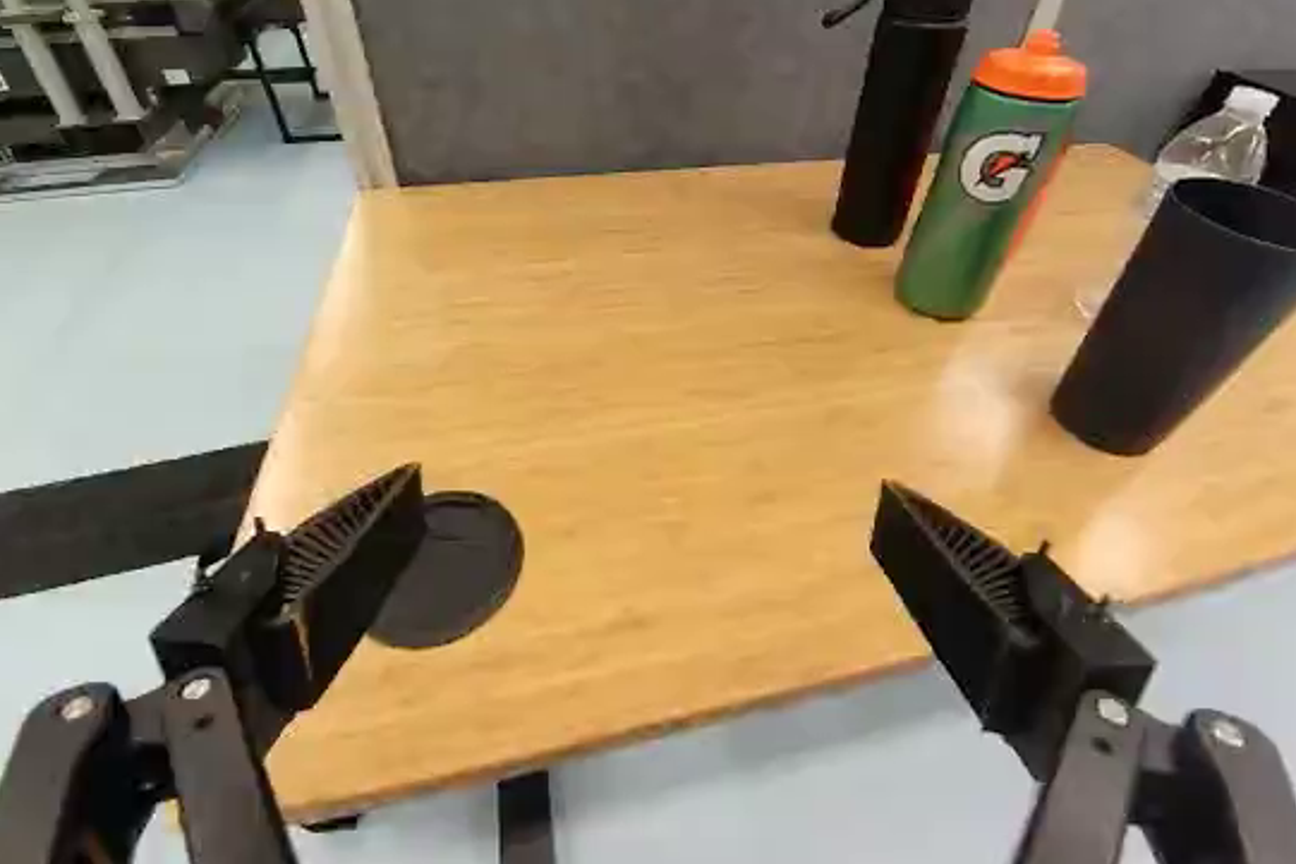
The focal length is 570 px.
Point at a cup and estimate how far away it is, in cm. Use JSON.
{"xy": [1191, 324], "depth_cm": 32.1}
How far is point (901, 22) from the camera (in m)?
0.477
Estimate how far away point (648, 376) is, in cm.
44.1
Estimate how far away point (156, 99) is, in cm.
222.2
